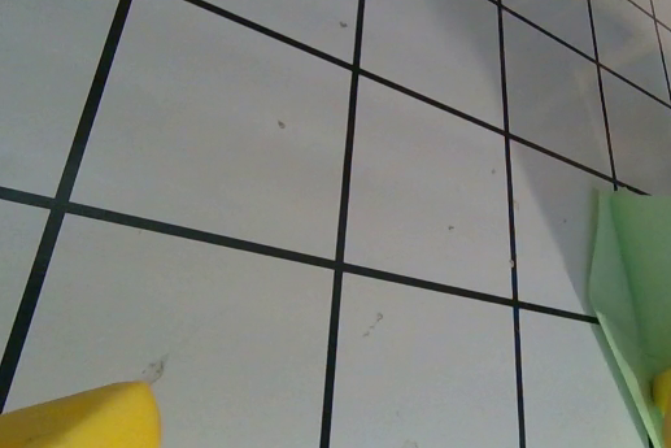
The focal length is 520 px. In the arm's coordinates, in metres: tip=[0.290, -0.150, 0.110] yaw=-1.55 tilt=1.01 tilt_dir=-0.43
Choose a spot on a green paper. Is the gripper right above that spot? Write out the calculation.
Green paper: pixel (659, 274)
Where the gripper would land: (234, 423)
Gap right in the image ≈ 0.232 m
Gap up in the image ≈ 0.085 m
Image right, in the arm's axes = (cos(yaw), sin(yaw)) = (cos(-1.55), sin(-1.55)) = (0.021, -1.000)
Image up, in the arm's axes = (-sin(yaw), cos(yaw)) = (1.000, 0.021)
Move = gap right × image right + gap up × image up = 0.232 × (0.021, -1.000) + 0.085 × (1.000, 0.021) = (0.090, -0.230) m
Target = tip + move = (0.290, -0.150) + (0.090, -0.230) = (0.380, -0.380) m
Length of the move = √(0.090² + (-0.230)²) = 0.247 m
Lined up (within 0.02 m)? 0.247 ≥ 0.02, so no
